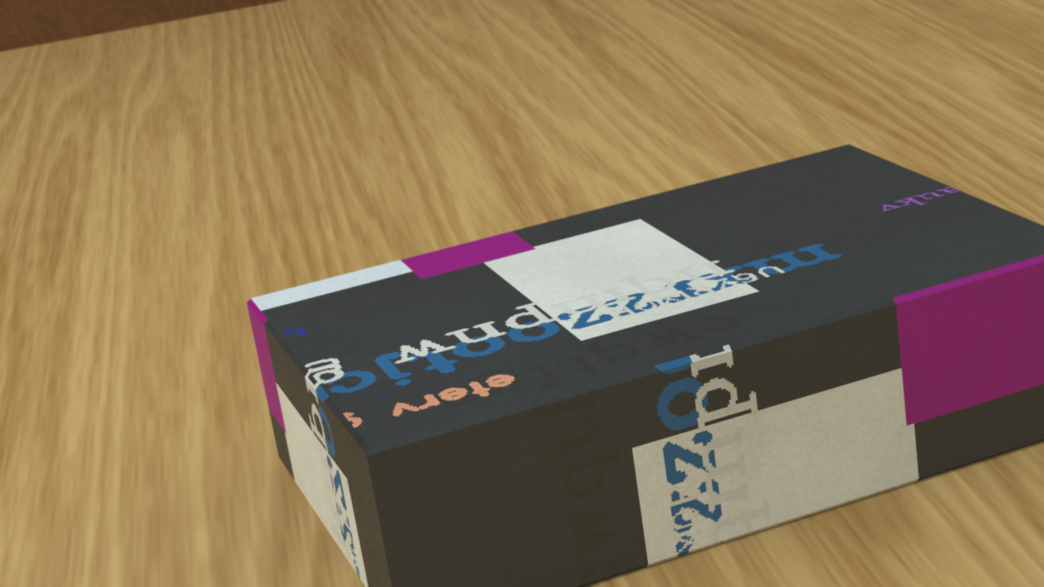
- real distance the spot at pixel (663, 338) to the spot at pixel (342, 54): 0.38 metres
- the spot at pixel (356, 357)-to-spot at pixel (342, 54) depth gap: 0.35 metres
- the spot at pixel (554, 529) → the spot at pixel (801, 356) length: 0.05 metres
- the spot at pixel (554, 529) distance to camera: 0.29 metres
